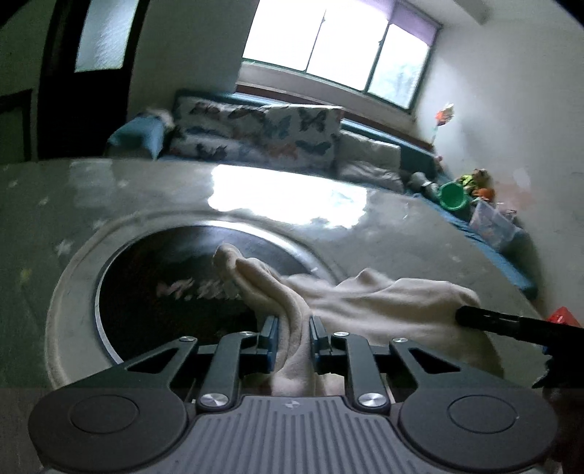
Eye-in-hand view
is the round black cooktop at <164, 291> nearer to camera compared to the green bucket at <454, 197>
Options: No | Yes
Yes
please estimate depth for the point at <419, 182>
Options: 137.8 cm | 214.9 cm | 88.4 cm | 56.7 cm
214.9 cm
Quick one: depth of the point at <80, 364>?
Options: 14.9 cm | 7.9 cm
14.9 cm
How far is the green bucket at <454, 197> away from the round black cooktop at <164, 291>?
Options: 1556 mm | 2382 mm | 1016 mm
2382 mm
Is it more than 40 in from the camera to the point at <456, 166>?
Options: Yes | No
Yes
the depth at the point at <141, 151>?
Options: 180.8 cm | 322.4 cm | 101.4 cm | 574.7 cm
101.4 cm
